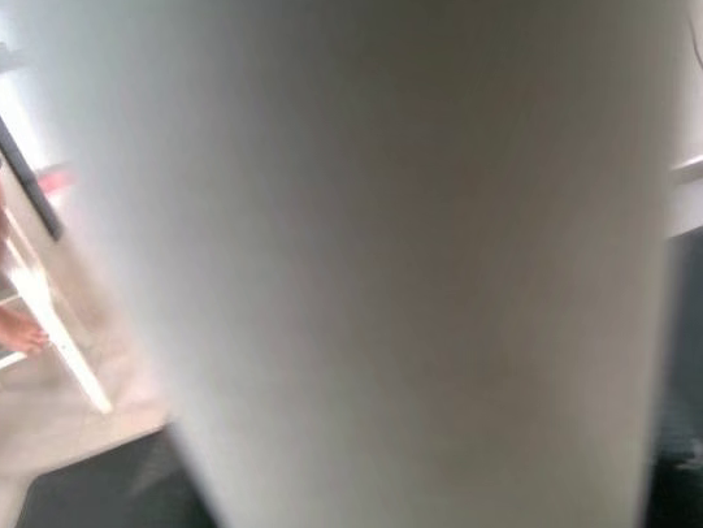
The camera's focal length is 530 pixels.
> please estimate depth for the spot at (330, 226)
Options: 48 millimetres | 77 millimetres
48 millimetres
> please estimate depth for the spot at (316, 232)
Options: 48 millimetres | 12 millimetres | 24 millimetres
48 millimetres
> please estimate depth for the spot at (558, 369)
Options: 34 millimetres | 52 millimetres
52 millimetres
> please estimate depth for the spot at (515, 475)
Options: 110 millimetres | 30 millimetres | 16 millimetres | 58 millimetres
58 millimetres
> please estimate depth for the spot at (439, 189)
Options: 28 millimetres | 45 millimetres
45 millimetres
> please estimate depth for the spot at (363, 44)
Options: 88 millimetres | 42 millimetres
42 millimetres
